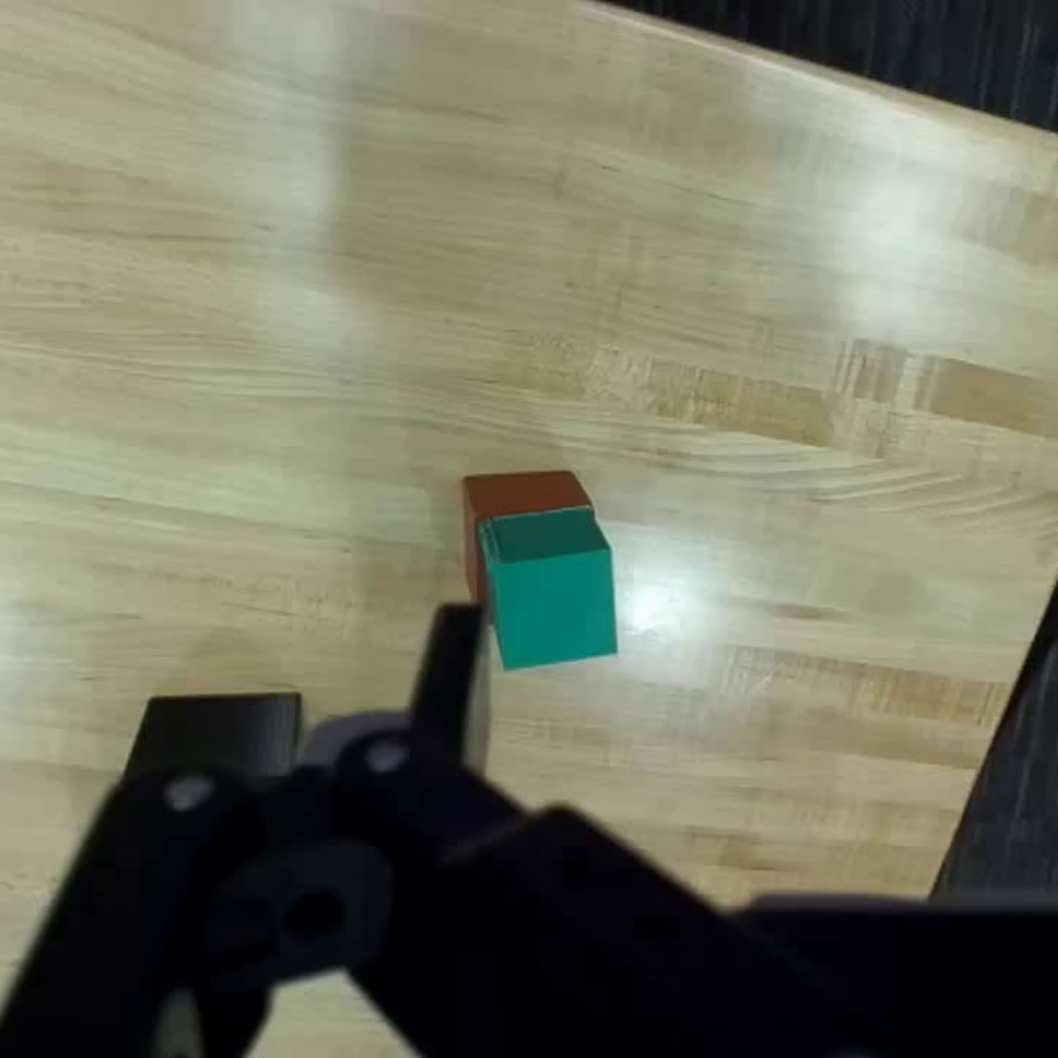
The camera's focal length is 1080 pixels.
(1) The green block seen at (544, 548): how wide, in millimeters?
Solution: I'd say 45mm.
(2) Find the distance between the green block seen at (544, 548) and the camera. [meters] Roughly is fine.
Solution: Around 0.40m.
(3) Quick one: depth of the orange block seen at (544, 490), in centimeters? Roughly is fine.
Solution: Roughly 46cm.
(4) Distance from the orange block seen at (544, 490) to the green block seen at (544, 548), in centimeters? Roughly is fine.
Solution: About 6cm.
